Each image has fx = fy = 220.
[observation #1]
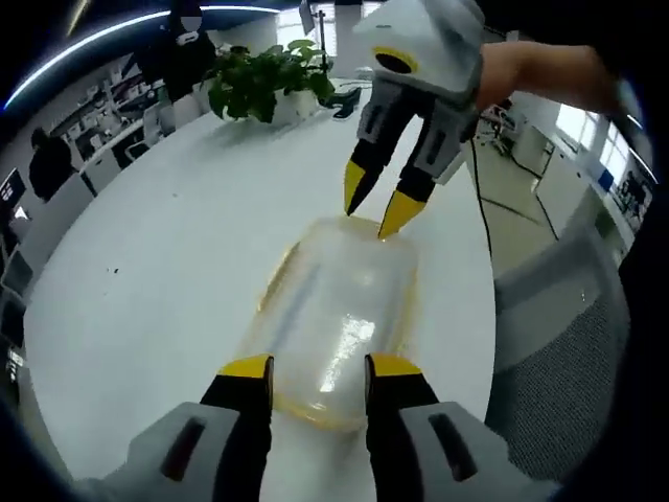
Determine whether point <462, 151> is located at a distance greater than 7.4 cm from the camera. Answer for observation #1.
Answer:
Yes.
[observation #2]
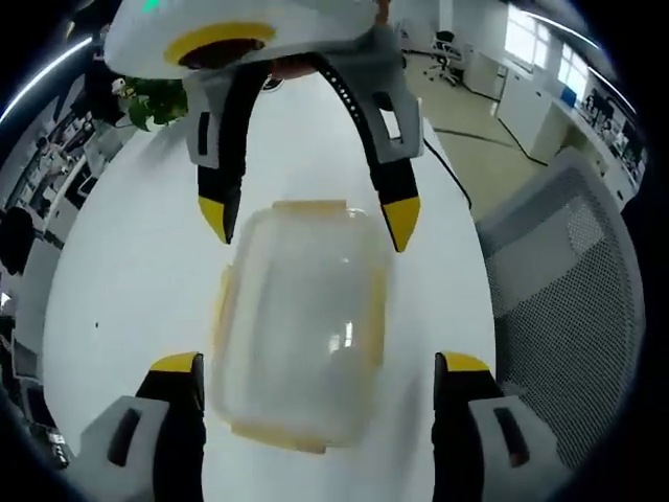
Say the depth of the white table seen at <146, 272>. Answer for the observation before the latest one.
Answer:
The depth at the white table seen at <146, 272> is 26.8 cm.
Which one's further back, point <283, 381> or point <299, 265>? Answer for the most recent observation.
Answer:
Comparing point <283, 381> with point <299, 265>, the object at greater depth is point <299, 265>.
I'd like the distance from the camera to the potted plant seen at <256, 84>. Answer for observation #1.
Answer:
From where the picture was taken, the potted plant seen at <256, 84> is about 41.3 cm away.
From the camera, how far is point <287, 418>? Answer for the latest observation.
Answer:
The camera is separated from point <287, 418> by 16.1 cm.
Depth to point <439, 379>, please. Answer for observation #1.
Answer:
As far as I can tell, point <439, 379> is 18.2 cm from the camera.
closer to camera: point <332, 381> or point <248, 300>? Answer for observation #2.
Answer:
Weighing point <332, 381> against point <248, 300> for camera distance, the nearer is point <332, 381>.
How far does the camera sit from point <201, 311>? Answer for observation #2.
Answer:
Point <201, 311> sits 21.8 cm from the camera.
